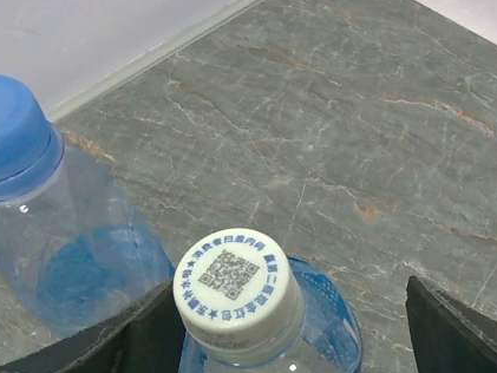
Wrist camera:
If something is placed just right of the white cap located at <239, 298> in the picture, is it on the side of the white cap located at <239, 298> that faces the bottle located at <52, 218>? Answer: No.
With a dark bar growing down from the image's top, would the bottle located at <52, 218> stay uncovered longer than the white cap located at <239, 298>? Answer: No.
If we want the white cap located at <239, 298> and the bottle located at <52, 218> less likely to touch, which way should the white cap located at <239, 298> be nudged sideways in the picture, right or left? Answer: Right.
